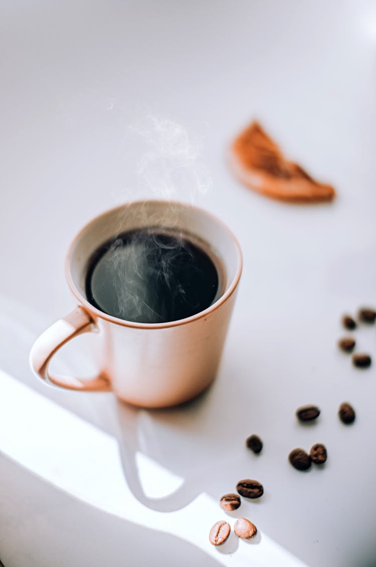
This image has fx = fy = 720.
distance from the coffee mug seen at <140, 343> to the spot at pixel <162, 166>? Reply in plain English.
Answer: They're about 14.3cm apart.
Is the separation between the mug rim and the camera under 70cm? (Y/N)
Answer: Y
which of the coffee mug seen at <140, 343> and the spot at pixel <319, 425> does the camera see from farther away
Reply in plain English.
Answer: Looks like the spot at pixel <319, 425>.
